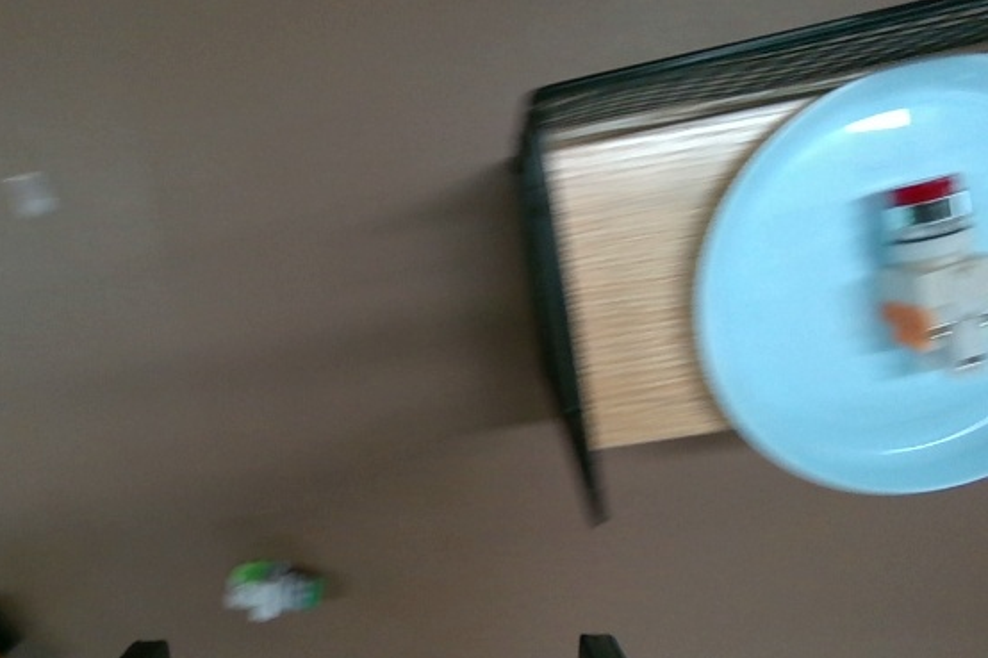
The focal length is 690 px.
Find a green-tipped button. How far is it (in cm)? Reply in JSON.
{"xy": [273, 587], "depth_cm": 53.2}
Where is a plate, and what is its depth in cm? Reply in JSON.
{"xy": [810, 314], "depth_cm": 30.5}
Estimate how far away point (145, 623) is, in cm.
59.1
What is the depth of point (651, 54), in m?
0.439
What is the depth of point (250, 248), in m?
0.496
